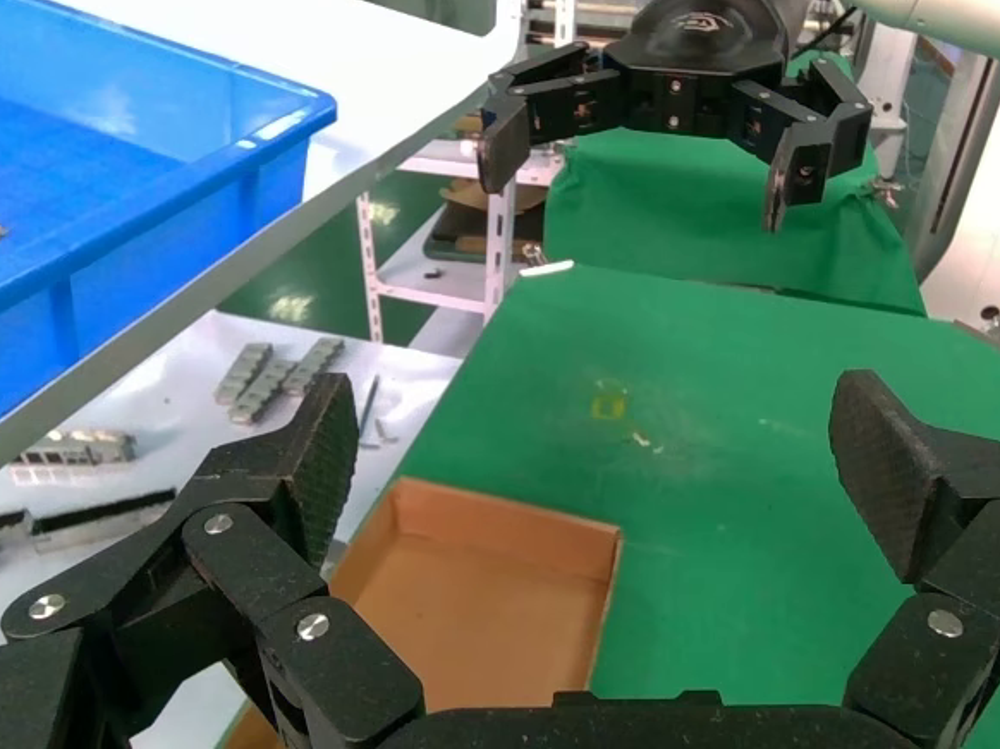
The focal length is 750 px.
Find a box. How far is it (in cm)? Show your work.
Location: (480, 595)
Edge pixels: (336, 574), (600, 637)
Size in pixels = sqrt((600 - 336)^2 + (637 - 574)^2) = 271 px
Real size: about 19.4 cm
Depth = focal length * real size / size in pixels = 750 * 19.4 / 271 = 53.7 cm
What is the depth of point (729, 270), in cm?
142.4
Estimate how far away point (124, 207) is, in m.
0.307
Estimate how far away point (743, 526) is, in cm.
62.8
